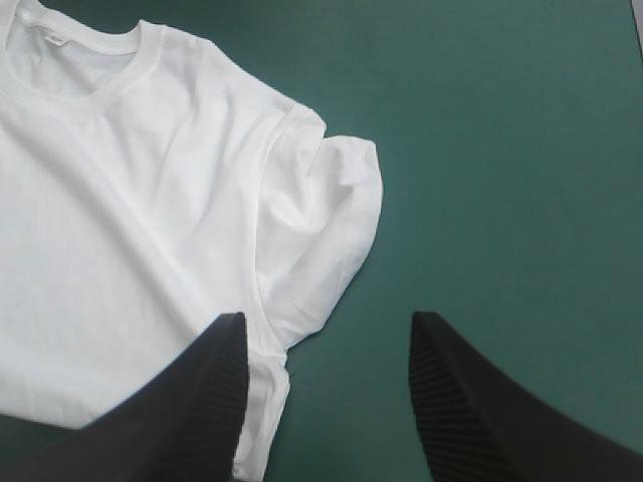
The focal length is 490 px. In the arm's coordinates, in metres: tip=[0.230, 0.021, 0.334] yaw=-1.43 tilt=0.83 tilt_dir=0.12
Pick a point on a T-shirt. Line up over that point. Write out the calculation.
T-shirt: pixel (177, 195)
Going straight down, the gripper lands at: (309, 426)
Offset right in the image ~ -0.117 m
Offset up in the image ~ 0.179 m
Image right, in the arm's axes = (cos(yaw), sin(yaw)) = (cos(-1.43), sin(-1.43)) = (0.140, -0.990)
Image up, in the arm's axes = (-sin(yaw), cos(yaw)) = (0.990, 0.140)
Move = offset right * image right + offset up * image up = -0.117 * (0.140, -0.990) + 0.179 * (0.990, 0.140) = (0.161, 0.141) m
Target = tip + move = (0.230, 0.021) + (0.161, 0.141) = (0.391, 0.162) m
Length of the move = sqrt(0.161**2 + 0.141**2) = 0.214 m
Lined up already (within 0.02 m)? 0.214 >= 0.02, so no
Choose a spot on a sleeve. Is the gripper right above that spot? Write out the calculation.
Sleeve: pixel (319, 195)
Going straight down, the gripper lands at: (309, 426)
Offset right in the image ~ 0.005 m
Offset up in the image ~ 0.182 m
Image right, in the arm's axes = (cos(yaw), sin(yaw)) = (cos(-1.43), sin(-1.43)) = (0.140, -0.990)
Image up, in the arm's axes = (-sin(yaw), cos(yaw)) = (0.990, 0.140)
Move = offset right * image right + offset up * image up = 0.005 * (0.140, -0.990) + 0.182 * (0.990, 0.140) = (0.181, 0.021) m
Target = tip + move = (0.230, 0.021) + (0.181, 0.021) = (0.411, 0.042) m
Length of the move = sqrt(0.181**2 + 0.021**2) = 0.182 m
Lined up (within 0.02 m)? 0.182 >= 0.02, so no
